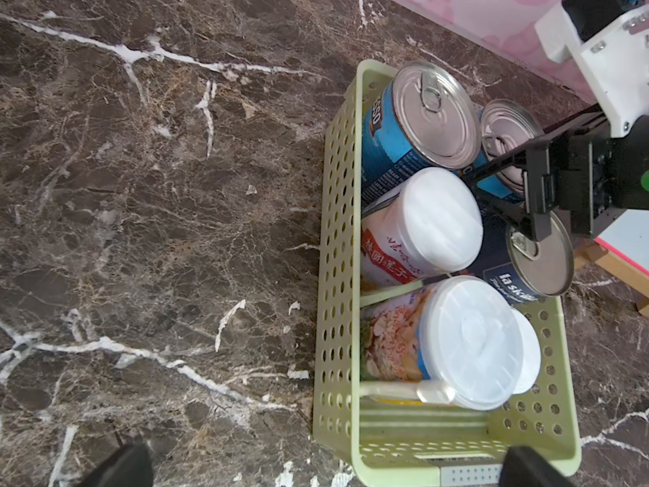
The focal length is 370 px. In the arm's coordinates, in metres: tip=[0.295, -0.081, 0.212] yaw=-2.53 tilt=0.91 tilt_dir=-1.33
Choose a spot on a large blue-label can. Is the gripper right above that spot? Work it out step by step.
Large blue-label can: at (420, 123)
Going straight down, the gripper lands at: (204, 426)
Gap right in the picture ≈ 0.111 m
Gap up in the picture ≈ 0.191 m
Picture right, in the arm's axes = (cos(yaw), sin(yaw)) = (cos(-2.53), sin(-2.53)) = (-0.819, -0.574)
Picture up, in the arm's axes = (-sin(yaw), cos(yaw)) = (0.574, -0.819)
Move = gap right × picture right + gap up × picture up = 0.111 × (-0.819, -0.574) + 0.191 × (0.574, -0.819) = (0.019, -0.220) m
Target = tip + move = (0.295, -0.081) + (0.019, -0.220) = (0.314, -0.301) m
Length of the move = √(0.019² + (-0.220)²) = 0.221 m
Lined up (within 0.02 m)? 0.221 ≥ 0.02, so no
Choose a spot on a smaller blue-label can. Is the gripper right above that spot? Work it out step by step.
Smaller blue-label can: at (528, 269)
Going straight down, the gripper lands at: (204, 426)
Gap right in the picture ≈ 0.210 m
Gap up in the picture ≈ 0.104 m
Picture right, in the arm's axes = (cos(yaw), sin(yaw)) = (cos(-2.53), sin(-2.53)) = (-0.819, -0.574)
Picture up, in the arm's axes = (-sin(yaw), cos(yaw)) = (0.574, -0.819)
Move = gap right × picture right + gap up × picture up = 0.210 × (-0.819, -0.574) + 0.104 × (0.574, -0.819) = (-0.112, -0.206) m
Target = tip + move = (0.295, -0.081) + (-0.112, -0.206) = (0.183, -0.287) m
Length of the move = √((-0.112)² + (-0.206)²) = 0.234 m
Lined up (within 0.02 m)? 0.234 ≥ 0.02, so no
